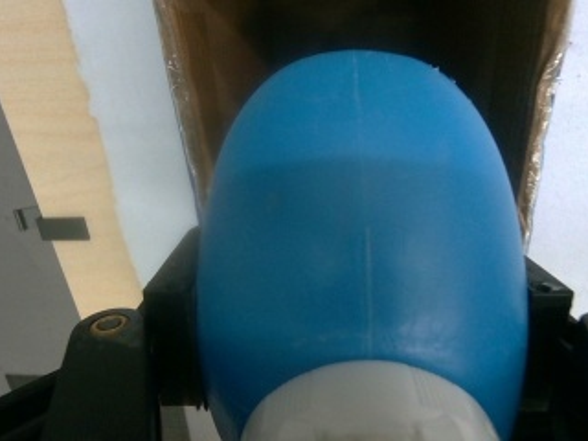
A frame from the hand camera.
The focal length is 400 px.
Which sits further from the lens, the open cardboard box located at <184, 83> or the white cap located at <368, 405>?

open cardboard box

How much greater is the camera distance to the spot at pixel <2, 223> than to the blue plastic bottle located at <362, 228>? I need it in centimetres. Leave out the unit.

104.5

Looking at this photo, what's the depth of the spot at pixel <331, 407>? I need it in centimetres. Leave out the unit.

5.2

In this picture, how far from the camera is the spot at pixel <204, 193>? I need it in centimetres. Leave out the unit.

10.9

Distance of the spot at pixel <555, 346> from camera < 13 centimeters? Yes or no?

yes

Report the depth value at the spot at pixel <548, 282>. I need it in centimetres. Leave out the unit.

7.9

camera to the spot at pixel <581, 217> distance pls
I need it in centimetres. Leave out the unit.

27.5

